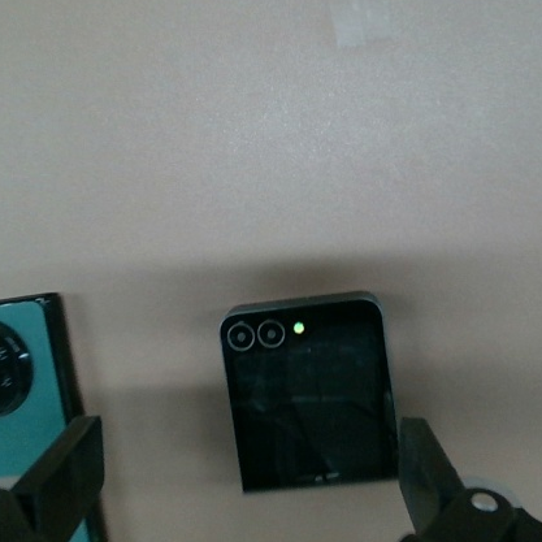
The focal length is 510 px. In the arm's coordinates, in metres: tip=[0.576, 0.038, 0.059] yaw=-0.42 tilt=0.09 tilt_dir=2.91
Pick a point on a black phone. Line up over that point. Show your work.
Black phone: pixel (307, 368)
Spot straight below the gripper: (270, 369)
Error right in the picture: about 0.015 m
Error up in the picture: about 0.000 m
Picture right, in the arm's axes = (cos(yaw), sin(yaw)) = (cos(-0.42), sin(-0.42)) = (0.913, -0.408)
Picture up, in the arm's axes = (-sin(yaw), cos(yaw)) = (0.408, 0.913)
Move = error right * picture right + error up * picture up = 0.015 * (0.913, -0.408) + 0.000 * (0.408, 0.913) = (0.014, -0.006) m
New position = tip + move = (0.576, 0.038) + (0.014, -0.006) = (0.590, 0.032) m
Length of the move = sqrt(0.014^2 + (-0.006)^2) = 0.015 m
Lined up to begin with (within 0.02 m)? 0.015 < 0.02, so yes
